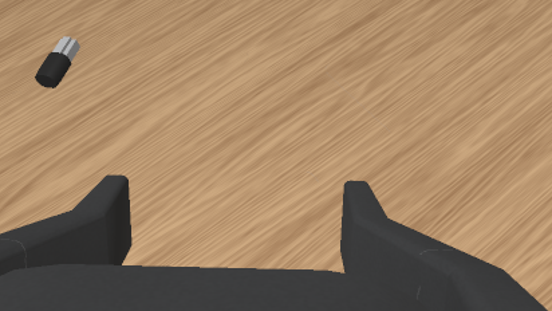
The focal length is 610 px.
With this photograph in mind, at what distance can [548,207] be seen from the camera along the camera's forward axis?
0.273m

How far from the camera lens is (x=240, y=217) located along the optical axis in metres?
0.298

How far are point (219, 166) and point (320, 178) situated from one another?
55 mm

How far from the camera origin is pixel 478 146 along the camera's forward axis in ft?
0.980

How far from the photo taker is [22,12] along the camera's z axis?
17.02 inches

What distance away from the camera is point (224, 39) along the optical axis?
0.378m

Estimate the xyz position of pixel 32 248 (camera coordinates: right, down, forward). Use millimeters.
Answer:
(-50, 19, 126)

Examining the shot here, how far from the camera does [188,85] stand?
1.178ft

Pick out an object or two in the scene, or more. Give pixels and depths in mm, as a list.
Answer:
- plug [58, 63]: 374 mm

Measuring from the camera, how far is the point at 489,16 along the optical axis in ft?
1.152

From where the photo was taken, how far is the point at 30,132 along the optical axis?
1.174ft

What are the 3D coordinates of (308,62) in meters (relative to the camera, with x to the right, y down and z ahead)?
(0.019, -0.055, 0.354)
